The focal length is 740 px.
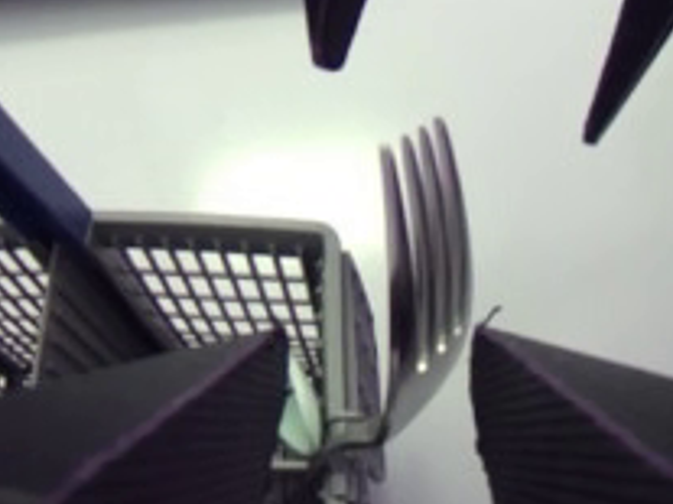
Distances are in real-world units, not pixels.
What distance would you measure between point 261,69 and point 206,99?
0.104ft

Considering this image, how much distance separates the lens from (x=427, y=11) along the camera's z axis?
1.216 ft

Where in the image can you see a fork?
(424, 238)

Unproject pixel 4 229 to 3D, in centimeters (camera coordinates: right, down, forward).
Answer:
(-9.2, -0.4, 19.0)

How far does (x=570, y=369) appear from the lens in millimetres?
76

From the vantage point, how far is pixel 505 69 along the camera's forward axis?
1.145 feet

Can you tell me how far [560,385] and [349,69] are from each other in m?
0.305

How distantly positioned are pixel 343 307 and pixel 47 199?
74 millimetres

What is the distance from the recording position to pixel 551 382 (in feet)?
0.233

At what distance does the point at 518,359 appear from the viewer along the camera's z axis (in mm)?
81

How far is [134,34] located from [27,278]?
8.35 inches

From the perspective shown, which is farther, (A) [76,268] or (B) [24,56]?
(B) [24,56]

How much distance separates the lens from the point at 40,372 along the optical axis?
0.168 metres

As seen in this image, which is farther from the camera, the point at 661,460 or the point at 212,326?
the point at 212,326

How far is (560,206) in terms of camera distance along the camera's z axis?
1.026ft

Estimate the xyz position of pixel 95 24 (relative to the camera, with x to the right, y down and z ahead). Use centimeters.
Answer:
(-13.7, -12.5, 38.5)

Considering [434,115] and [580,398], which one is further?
[434,115]

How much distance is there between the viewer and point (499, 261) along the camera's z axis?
0.303 meters
